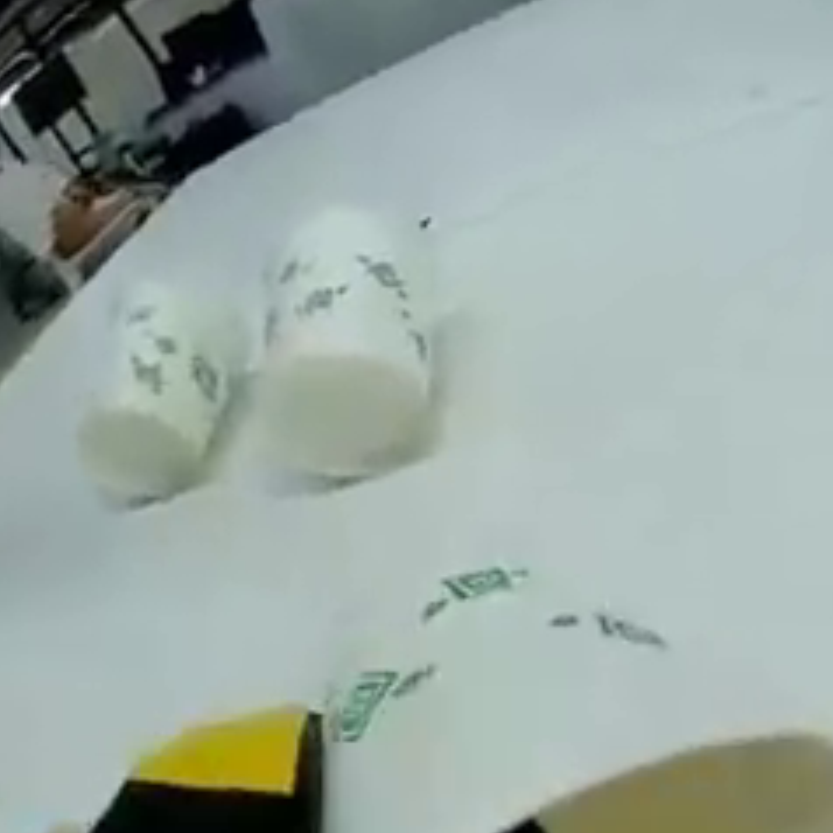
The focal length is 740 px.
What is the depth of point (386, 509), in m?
0.24
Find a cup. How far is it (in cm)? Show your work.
Location: (351, 302)
Edges: (267, 344), (432, 344)
Size in pixels = 432 - 267 = 165 px
Actual size ≈ 5.7 cm
Distance from the camera = focal length × actual size / size in pixels = 740 × 5.7 / 165 = 25.6 cm
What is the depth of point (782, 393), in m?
0.18
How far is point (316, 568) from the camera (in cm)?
23.9
